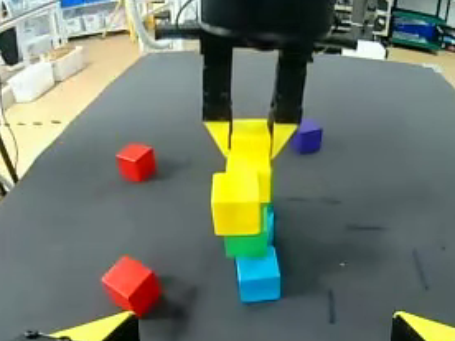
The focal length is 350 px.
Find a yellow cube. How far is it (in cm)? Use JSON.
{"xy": [236, 190], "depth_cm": 21.8}
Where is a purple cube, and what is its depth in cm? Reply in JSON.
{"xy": [309, 134], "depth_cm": 40.1}
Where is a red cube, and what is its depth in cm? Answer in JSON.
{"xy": [129, 282], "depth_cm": 22.9}
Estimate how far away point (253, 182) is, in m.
0.225
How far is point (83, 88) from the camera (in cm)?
257.7
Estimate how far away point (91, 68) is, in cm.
294.8
